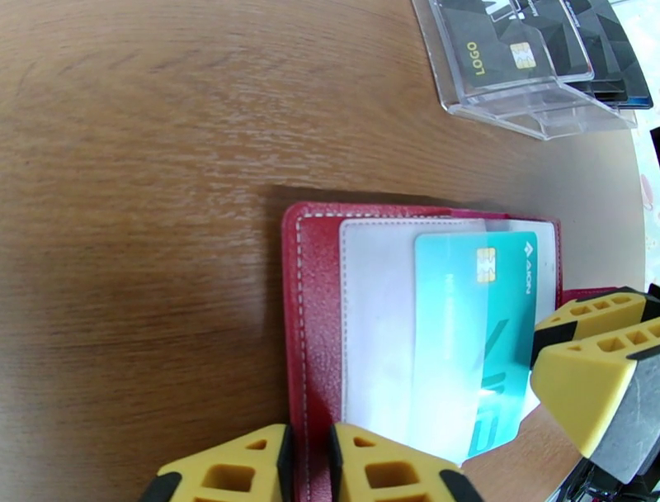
Query: Report the depth value at the spot at pixel 501,12. In inches, please.
Result: 3.7 in
Query: Let me know how far beyond the spot at pixel 305,447 the spot at pixel 535,352 sits along the viewing direction. In inches, please.
Result: 1.0 in
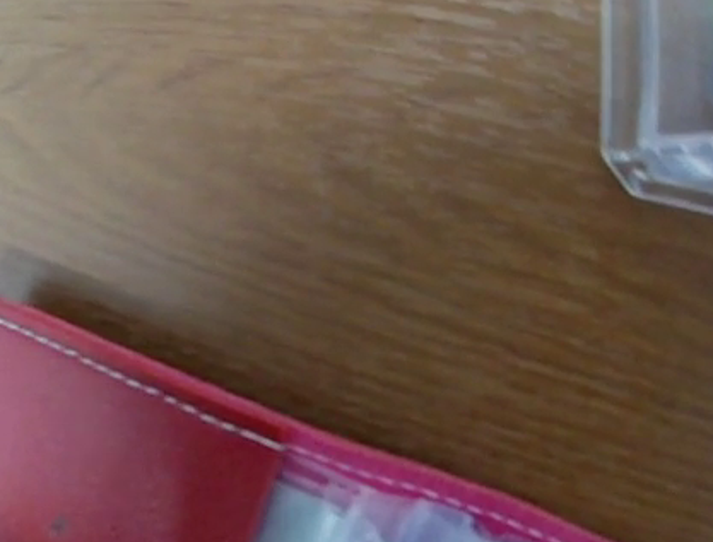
Query: Report the depth value at the spot at pixel 489,418. In inches, please.
Result: 3.5 in
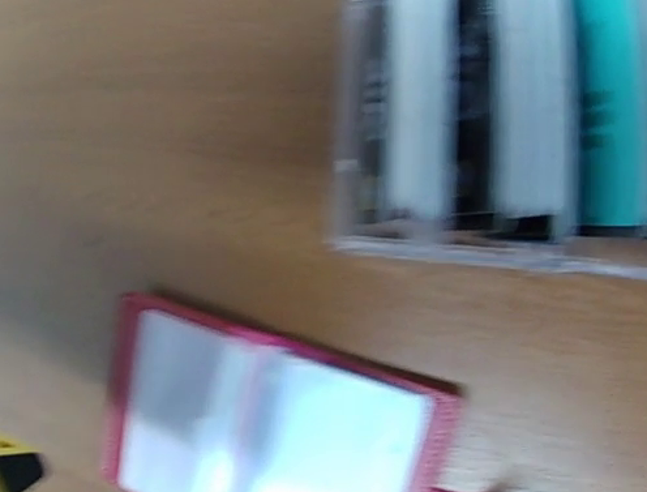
Query: Report the depth value at the spot at pixel 562,426. In inches, please.
Result: 7.5 in
